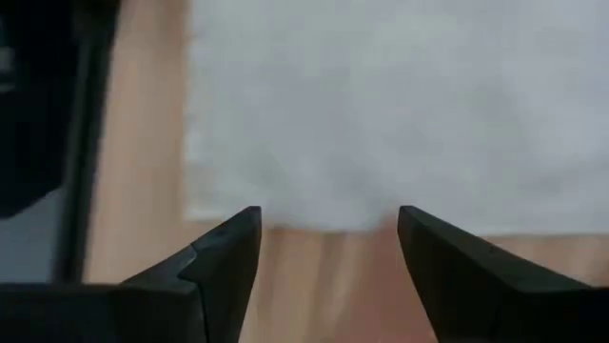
Prompt: The cloth at pixel (373, 106) left of the gripper? Return JSON.
Response: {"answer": false}

Prompt: Is the cloth at pixel (373, 106) still farther away than 9 cm along the line the tool tip is pointing? Return JSON.
Response: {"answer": false}

